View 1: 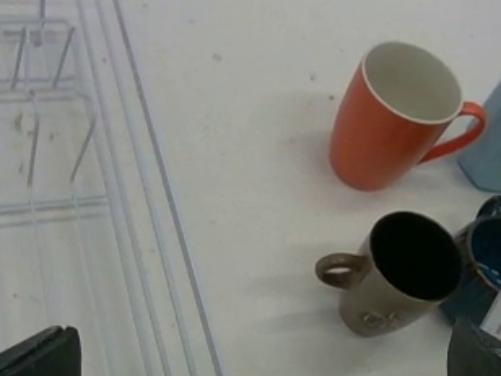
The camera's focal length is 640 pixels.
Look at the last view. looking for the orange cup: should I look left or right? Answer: right
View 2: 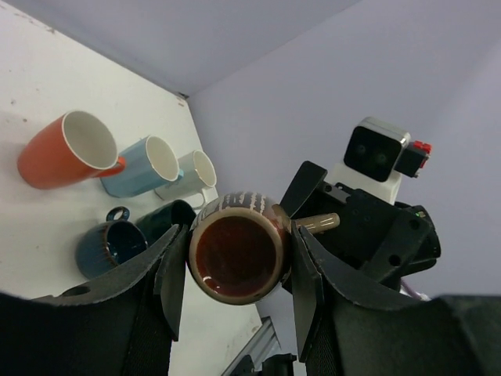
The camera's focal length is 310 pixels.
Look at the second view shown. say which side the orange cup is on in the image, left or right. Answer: left
